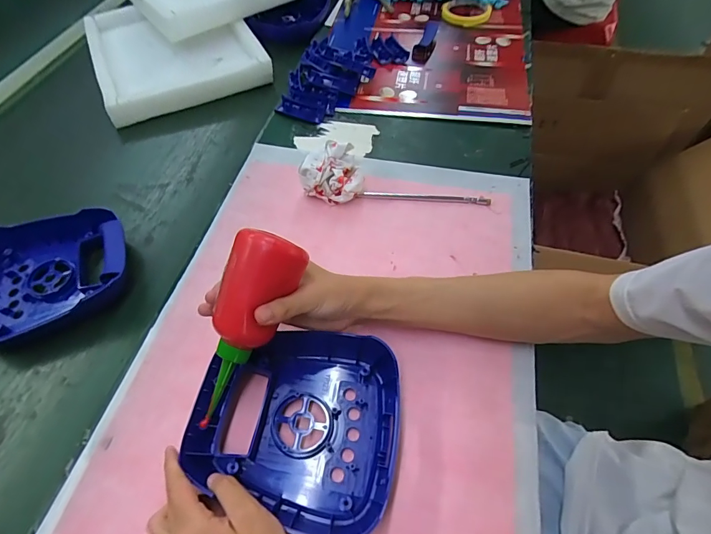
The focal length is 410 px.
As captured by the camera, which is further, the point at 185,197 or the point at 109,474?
the point at 185,197

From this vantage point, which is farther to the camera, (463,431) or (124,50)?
(124,50)

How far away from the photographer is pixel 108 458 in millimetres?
357

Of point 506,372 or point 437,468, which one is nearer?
point 437,468

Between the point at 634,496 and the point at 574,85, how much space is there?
3.454ft

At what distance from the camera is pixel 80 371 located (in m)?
0.42

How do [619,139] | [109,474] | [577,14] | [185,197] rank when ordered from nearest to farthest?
[109,474] < [185,197] < [619,139] < [577,14]

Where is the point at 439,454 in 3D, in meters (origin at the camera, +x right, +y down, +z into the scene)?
(0.074, 0.167, 0.369)

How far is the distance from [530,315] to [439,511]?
0.20 m

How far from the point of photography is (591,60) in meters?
1.11

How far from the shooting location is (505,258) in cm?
49.9

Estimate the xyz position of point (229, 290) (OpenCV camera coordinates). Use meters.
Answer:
(-0.106, 0.019, 0.330)

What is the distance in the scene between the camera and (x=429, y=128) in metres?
0.65

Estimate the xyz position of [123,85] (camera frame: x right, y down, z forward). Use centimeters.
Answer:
(-44.0, -34.2, 73.0)

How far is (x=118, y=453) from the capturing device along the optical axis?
1.182 feet

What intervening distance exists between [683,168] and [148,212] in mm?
1362

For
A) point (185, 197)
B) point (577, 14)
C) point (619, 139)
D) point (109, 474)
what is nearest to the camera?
point (109, 474)

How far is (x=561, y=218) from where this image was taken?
1338 mm

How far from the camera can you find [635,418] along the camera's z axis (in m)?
1.22

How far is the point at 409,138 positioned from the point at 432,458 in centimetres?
44.9

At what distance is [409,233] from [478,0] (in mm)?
641

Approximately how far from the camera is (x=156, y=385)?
0.40 m

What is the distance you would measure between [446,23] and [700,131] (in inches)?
33.44
